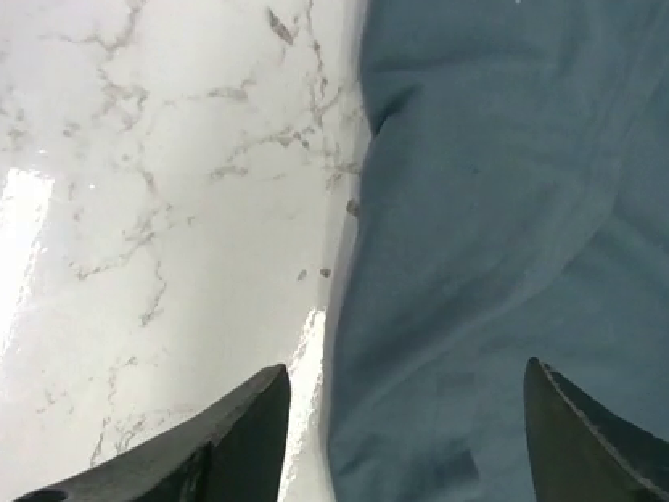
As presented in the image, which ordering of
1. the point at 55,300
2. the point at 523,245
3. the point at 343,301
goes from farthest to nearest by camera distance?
the point at 523,245, the point at 343,301, the point at 55,300

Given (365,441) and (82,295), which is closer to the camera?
(82,295)

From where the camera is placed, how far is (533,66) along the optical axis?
13.23 inches

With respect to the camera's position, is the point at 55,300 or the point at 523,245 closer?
the point at 55,300

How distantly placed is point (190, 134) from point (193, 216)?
0.116ft

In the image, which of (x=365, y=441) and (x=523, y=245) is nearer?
(x=365, y=441)

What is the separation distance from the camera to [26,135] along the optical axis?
0.269 m

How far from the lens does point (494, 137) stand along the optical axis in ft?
1.086

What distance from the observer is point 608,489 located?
0.079 metres

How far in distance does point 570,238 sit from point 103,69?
0.248m

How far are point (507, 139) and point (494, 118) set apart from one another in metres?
0.013

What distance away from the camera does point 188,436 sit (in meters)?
0.101

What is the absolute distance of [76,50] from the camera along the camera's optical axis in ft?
0.894

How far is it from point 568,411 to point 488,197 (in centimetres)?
23.9

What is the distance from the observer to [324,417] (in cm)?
31.3

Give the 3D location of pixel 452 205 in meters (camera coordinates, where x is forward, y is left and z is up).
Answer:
(0.325, -0.062, 0.024)

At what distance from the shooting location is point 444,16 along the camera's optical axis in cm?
31.9

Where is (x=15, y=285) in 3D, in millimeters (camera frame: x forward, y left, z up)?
(270, 128, -15)

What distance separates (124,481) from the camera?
0.269 feet

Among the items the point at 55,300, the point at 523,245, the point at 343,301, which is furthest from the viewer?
the point at 523,245

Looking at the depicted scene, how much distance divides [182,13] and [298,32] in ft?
0.164

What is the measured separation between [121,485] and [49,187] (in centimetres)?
21.7

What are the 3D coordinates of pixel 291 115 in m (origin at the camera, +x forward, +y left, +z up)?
(0.299, 0.019, 0.062)
